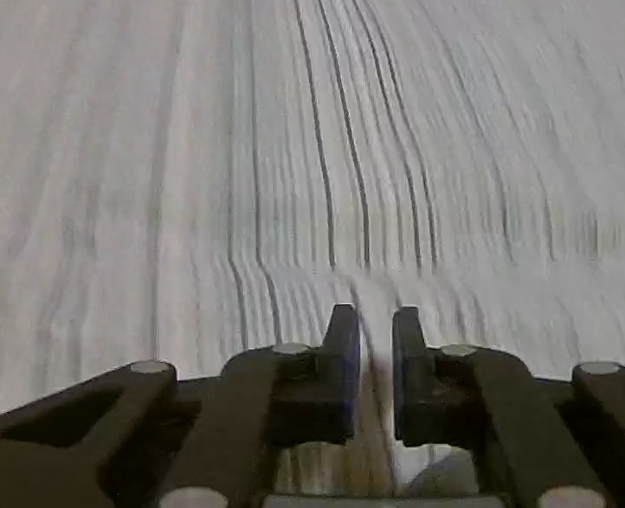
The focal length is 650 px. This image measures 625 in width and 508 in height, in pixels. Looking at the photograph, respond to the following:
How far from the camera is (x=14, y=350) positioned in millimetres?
148

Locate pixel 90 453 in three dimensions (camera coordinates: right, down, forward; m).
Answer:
(-0.027, 0.025, 0.073)

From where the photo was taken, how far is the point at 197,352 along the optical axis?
6.23 inches

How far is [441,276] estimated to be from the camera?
0.622ft

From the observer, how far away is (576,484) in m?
0.064

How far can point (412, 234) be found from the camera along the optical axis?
0.197 meters

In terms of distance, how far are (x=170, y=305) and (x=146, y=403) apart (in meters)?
0.080

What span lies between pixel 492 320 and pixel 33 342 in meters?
0.127

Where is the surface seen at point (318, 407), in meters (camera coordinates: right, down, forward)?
(0.001, 0.024, 0.098)

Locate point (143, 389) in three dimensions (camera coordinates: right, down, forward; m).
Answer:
(-0.025, 0.020, 0.091)

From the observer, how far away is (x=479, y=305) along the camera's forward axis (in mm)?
185

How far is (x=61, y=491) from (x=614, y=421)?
6.9cm

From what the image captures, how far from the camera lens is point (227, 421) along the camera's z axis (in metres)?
0.083

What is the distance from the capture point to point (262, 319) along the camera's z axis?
0.169 m

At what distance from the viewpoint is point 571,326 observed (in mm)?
186
